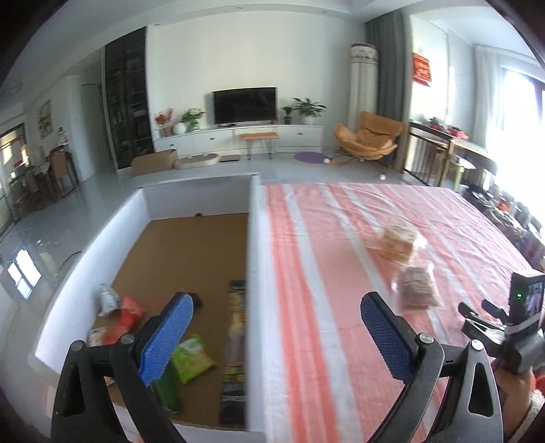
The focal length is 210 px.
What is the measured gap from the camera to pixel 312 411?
16.5 cm

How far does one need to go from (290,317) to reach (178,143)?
9.751 feet

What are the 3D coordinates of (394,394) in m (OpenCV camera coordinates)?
(0.144, 0.193, 0.164)

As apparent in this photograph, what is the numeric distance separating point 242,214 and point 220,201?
2.37 inches

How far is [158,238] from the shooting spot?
42.5 centimetres

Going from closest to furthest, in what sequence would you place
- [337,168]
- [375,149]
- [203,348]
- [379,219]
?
[203,348]
[379,219]
[375,149]
[337,168]

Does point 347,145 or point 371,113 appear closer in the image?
point 347,145

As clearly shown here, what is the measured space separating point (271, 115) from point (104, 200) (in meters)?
2.50

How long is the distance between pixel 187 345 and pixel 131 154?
3382 mm

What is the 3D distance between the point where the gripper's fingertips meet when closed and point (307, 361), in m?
0.15

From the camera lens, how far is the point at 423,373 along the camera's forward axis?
0.04 metres

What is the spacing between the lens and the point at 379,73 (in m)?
1.96

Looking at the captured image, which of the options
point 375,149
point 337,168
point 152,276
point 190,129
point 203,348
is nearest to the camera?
point 203,348

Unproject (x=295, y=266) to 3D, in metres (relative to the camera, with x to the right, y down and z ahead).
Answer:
(0.034, 0.055, 0.352)

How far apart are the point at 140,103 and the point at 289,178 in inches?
96.97

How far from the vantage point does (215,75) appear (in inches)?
86.45

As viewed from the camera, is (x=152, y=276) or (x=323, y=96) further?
(x=323, y=96)

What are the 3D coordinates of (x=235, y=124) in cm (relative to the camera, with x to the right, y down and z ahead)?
(-55.5, -152.9, 261.5)

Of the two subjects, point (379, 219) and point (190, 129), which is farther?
point (190, 129)

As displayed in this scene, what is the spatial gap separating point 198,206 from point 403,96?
109.62 inches

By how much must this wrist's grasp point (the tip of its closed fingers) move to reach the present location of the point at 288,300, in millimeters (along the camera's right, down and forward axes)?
(19, 62, 164)

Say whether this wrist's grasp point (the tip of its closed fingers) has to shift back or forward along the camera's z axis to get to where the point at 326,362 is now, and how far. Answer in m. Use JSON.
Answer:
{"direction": "forward", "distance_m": 0.085}

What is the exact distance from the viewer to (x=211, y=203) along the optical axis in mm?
484

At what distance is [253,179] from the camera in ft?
1.45

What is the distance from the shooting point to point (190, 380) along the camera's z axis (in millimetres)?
193

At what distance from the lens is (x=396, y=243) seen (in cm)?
35.3

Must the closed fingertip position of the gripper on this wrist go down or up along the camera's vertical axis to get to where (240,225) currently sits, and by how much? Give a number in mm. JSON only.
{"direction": "up", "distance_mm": 55}
